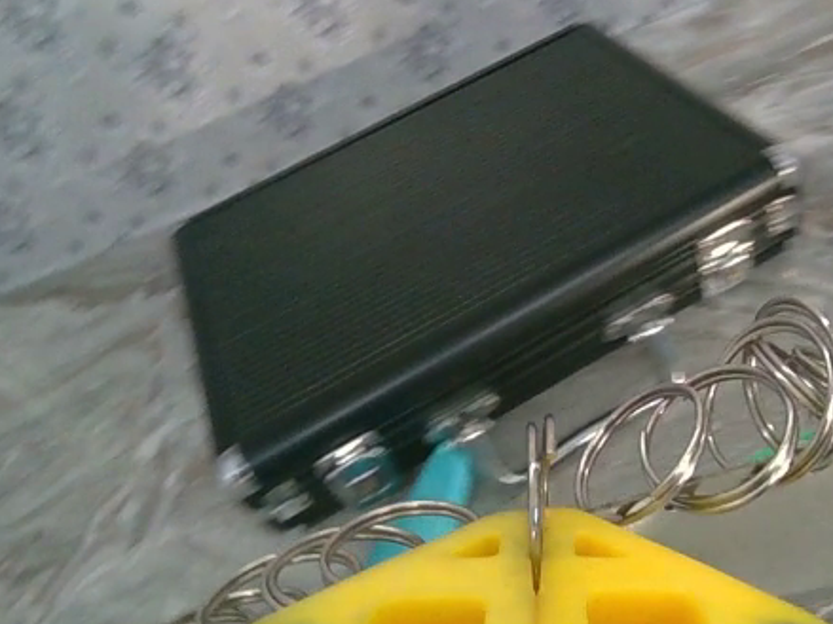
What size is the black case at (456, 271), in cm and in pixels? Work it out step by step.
Real span ~ 28.7 cm
Endpoints: (207, 398), (743, 126)
Span in pixels = sqrt((743 - 207)**2 + (398 - 126)**2) = 601 px
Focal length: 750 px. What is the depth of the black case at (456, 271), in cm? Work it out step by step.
Distance = focal length * real span / span in pixels = 750 * 28.7 / 601 = 35.8 cm
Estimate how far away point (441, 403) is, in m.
0.331
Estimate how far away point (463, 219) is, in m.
0.377
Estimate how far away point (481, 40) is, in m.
0.583
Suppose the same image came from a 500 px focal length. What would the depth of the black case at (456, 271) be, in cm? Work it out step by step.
Distance = focal length * real span / span in pixels = 500 * 28.7 / 601 = 23.9 cm
